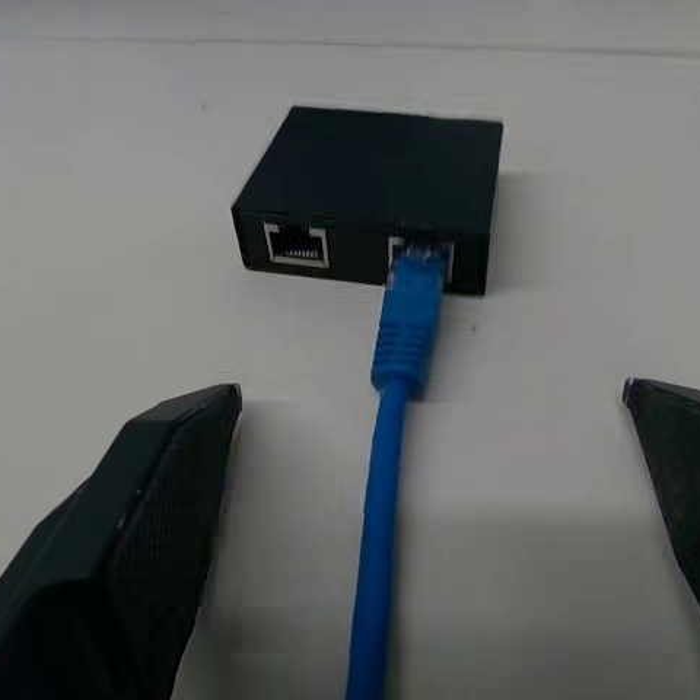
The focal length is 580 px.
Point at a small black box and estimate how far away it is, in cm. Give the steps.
Location: (347, 185)
Edge pixels: (246, 182), (492, 208)
Size in pixels = √((492 − 246)² + (208 − 182)²) = 247 px
Physical size ≈ 5.5 cm
Distance = focal length × physical size / size in pixels = 580 × 5.5 / 247 = 12.9 cm
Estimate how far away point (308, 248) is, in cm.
12.9
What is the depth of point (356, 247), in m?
0.125
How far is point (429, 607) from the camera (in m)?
0.087
